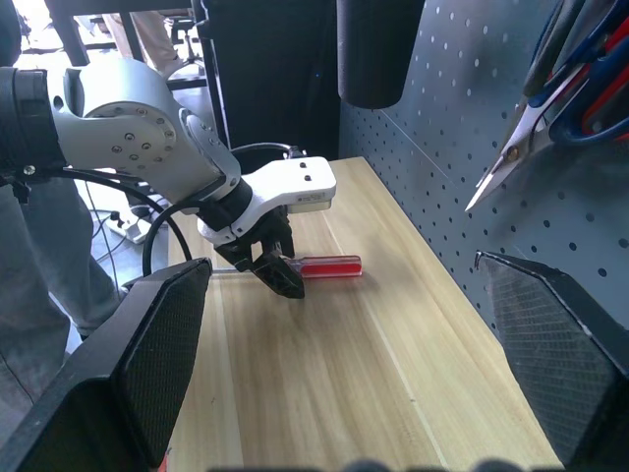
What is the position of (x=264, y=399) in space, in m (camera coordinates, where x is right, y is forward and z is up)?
(-0.036, 0.313, -0.132)

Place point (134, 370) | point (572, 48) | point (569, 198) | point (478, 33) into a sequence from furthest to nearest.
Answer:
point (478, 33)
point (569, 198)
point (572, 48)
point (134, 370)

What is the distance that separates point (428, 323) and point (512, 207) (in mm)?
132

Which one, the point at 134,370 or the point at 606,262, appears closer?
the point at 134,370

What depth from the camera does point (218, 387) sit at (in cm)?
32.1

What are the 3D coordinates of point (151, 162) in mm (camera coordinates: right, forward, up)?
(-105, 258, 49)

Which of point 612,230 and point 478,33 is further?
point 478,33

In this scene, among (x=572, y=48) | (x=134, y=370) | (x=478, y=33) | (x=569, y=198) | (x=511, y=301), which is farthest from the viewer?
(x=478, y=33)

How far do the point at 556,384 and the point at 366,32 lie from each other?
0.293m

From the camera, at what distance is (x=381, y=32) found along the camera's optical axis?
0.973 feet

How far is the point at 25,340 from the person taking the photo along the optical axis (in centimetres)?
75.3

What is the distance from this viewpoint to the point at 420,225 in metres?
0.454

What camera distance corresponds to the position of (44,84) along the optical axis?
0.219 metres

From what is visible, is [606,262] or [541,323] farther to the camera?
[606,262]

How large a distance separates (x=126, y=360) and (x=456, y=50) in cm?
35.5

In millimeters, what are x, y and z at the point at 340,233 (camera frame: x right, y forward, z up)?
(37, 465, 3)

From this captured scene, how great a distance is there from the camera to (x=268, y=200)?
12.45 inches

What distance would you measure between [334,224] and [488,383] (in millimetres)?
241

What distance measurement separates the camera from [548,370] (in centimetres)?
7.3

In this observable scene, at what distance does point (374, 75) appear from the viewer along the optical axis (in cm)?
32.4

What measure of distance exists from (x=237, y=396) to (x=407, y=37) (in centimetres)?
31.9

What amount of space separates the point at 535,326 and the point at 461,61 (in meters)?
0.307

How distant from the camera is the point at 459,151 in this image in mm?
349
